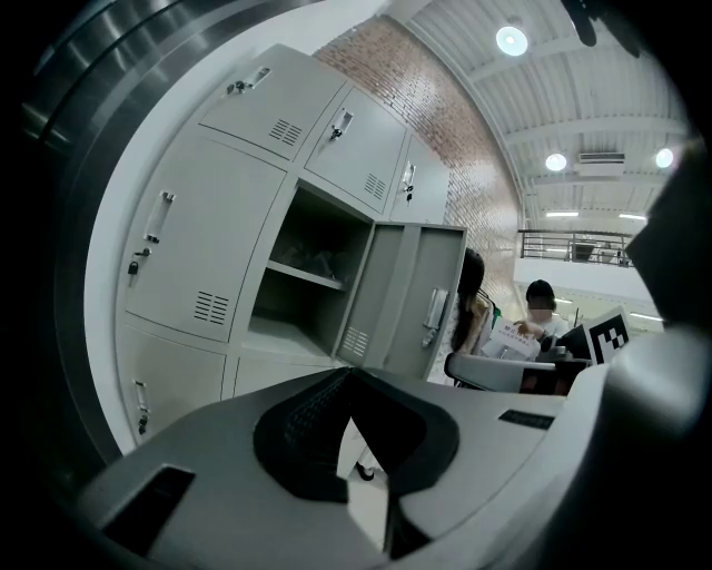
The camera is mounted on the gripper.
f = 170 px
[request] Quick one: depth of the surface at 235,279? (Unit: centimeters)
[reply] That's 31.4 centimeters.
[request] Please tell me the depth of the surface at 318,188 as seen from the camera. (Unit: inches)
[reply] Around 15.2 inches.
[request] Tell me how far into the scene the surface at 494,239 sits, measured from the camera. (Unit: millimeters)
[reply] 2271 millimeters, roughly.
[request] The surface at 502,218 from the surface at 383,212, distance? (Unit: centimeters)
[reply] Around 363.8 centimeters, point to point.
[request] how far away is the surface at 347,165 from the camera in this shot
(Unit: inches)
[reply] About 16.2 inches.
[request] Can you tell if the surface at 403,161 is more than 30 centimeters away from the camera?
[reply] yes
